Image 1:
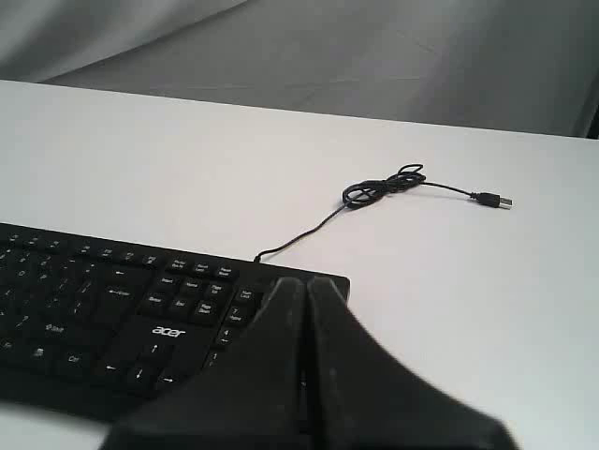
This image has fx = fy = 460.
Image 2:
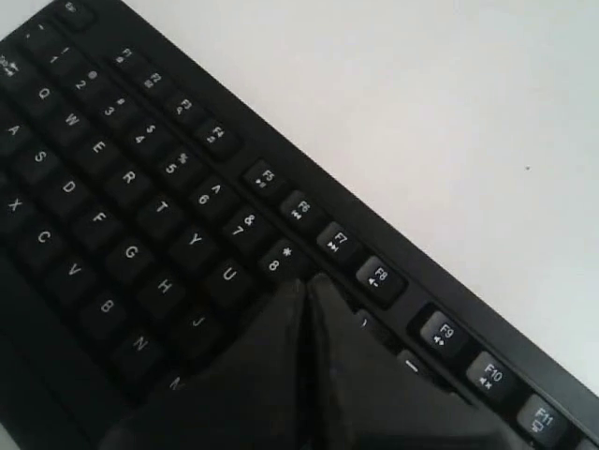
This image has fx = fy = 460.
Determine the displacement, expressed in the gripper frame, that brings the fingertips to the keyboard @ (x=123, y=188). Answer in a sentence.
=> Relative to the gripper's fingertips, the keyboard @ (x=123, y=188) is positioned 70 mm left, 16 mm up and 73 mm forward.
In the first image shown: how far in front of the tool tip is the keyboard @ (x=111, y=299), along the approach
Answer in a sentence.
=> Projected onto the approach axis, the distance from the fingertips to the keyboard @ (x=111, y=299) comes to 187 mm.
